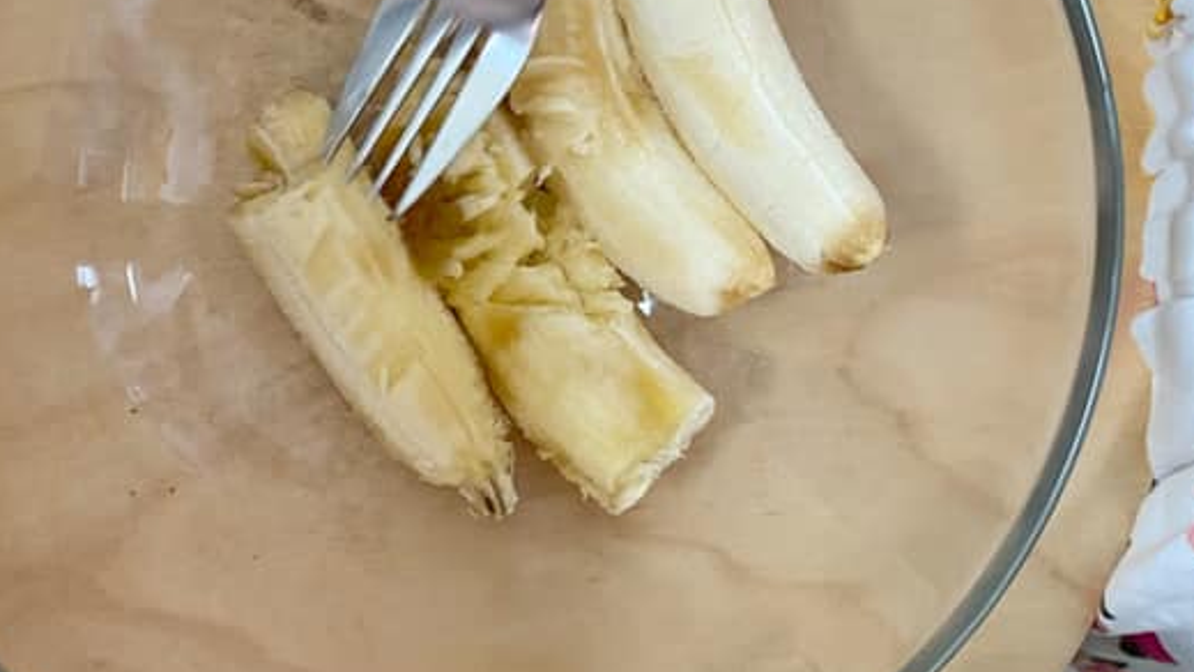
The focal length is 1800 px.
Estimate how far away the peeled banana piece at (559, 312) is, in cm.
47.3
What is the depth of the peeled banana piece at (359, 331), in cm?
46.0
